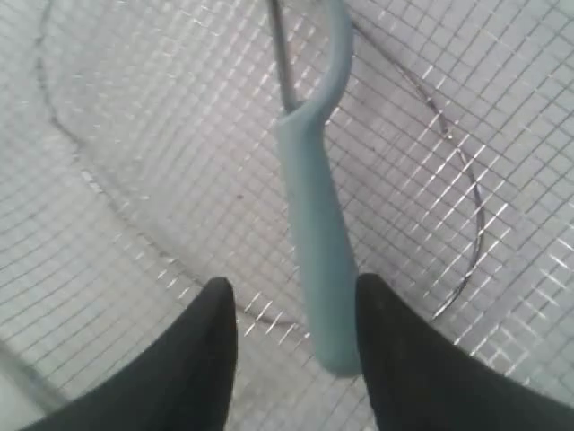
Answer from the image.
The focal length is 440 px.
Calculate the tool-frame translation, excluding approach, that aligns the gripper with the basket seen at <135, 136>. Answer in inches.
left: 2.6 inches / up: 1.2 inches
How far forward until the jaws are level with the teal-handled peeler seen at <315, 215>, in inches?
1.4 inches
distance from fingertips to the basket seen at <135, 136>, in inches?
4.7 inches
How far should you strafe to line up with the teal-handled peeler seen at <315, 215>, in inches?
right: 0.3 inches
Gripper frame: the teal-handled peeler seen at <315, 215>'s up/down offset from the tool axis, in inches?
up: 0.6 inches
